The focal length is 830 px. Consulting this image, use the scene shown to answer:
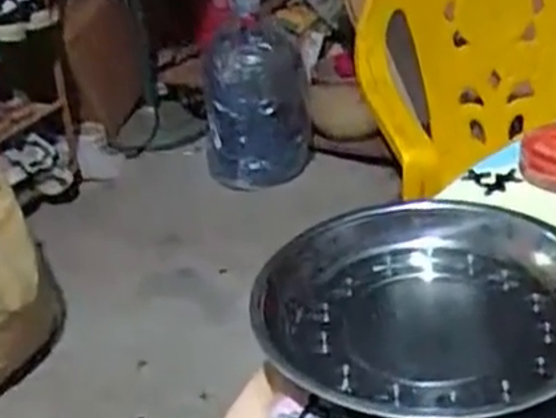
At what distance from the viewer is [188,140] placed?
2.781 meters

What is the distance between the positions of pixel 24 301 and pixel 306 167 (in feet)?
4.033

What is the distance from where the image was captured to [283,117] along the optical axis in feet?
8.123

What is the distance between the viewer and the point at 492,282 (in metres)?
0.482

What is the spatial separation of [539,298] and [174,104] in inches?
99.55

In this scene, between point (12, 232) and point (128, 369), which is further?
point (128, 369)

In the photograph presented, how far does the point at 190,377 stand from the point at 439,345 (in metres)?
1.343

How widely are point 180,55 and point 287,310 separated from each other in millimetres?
2424

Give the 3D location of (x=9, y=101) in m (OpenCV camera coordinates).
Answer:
(-0.769, -0.307, 2.412)

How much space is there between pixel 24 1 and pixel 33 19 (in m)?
0.047

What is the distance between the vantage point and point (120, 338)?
1833 mm

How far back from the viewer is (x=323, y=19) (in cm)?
285.3

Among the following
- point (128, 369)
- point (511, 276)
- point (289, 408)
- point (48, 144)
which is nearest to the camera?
point (289, 408)

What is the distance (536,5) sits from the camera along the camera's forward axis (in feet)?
5.152

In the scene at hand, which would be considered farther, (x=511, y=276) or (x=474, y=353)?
(x=511, y=276)

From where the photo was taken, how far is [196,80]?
2.732 metres

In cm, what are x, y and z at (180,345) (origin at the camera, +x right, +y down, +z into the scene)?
(-21.1, 29.6, 179.8)

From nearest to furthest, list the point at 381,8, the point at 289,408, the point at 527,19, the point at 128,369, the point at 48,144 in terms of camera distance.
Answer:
1. the point at 289,408
2. the point at 381,8
3. the point at 527,19
4. the point at 128,369
5. the point at 48,144

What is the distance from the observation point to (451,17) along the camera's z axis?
149.3 centimetres

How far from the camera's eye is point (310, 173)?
8.663ft

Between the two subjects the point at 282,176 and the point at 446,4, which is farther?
the point at 282,176

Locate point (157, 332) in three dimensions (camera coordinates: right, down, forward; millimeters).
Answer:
(-274, 281, 1898)

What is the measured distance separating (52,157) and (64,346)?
81.7 centimetres
